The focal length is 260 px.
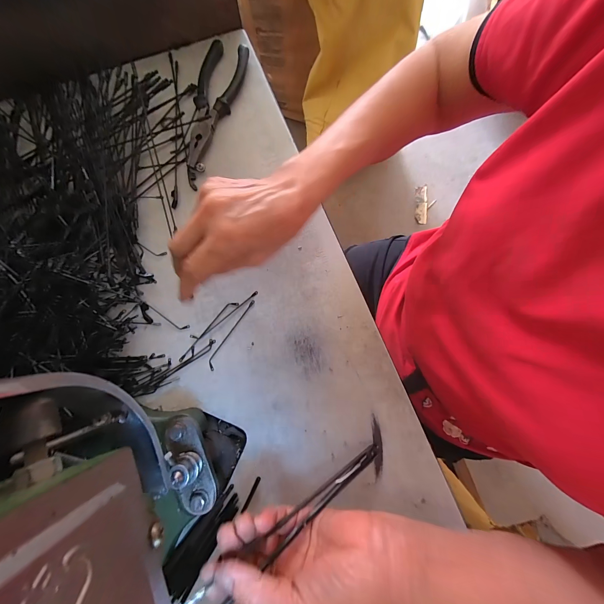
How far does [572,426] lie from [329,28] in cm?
101.0

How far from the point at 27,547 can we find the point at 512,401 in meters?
0.272

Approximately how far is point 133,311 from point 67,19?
34.2 cm

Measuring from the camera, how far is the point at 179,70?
352 mm

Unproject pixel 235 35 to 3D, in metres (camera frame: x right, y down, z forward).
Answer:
(-0.092, -0.369, 0.367)

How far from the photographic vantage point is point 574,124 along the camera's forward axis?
0.159 m

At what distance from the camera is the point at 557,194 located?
0.552 feet

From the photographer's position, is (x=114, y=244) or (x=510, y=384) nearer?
(x=510, y=384)

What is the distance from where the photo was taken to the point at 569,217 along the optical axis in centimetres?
16.6

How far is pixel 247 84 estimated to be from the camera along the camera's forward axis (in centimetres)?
34.3

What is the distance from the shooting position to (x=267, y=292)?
301 millimetres

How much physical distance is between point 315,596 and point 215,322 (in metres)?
0.231

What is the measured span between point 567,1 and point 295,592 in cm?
40.3

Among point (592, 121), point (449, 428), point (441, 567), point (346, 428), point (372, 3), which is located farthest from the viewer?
point (372, 3)

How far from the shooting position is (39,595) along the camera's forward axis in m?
0.075

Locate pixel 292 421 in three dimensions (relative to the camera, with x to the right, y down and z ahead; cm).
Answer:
(-1.0, 12.5, 27.6)

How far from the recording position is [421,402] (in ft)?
1.195

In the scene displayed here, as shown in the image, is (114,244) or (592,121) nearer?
(592,121)

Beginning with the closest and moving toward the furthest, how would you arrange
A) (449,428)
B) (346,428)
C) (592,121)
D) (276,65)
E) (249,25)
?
(592,121)
(346,428)
(449,428)
(249,25)
(276,65)

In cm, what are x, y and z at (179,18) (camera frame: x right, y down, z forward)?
(-15.3, -35.5, 33.1)

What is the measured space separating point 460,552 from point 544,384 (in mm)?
137

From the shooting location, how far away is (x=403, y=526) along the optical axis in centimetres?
19.7

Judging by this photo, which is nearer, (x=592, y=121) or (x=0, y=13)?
(x=592, y=121)
